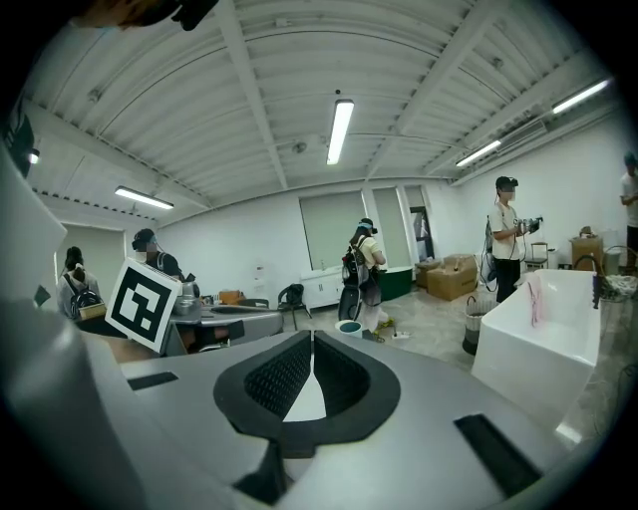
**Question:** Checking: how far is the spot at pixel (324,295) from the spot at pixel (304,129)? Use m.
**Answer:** About 2.78 metres

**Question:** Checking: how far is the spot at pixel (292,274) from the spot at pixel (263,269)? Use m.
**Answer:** About 0.63 metres

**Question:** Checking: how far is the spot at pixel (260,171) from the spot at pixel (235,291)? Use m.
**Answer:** About 2.55 metres

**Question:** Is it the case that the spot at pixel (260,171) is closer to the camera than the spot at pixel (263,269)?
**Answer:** Yep

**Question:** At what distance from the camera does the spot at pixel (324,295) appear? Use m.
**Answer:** About 2.84 metres

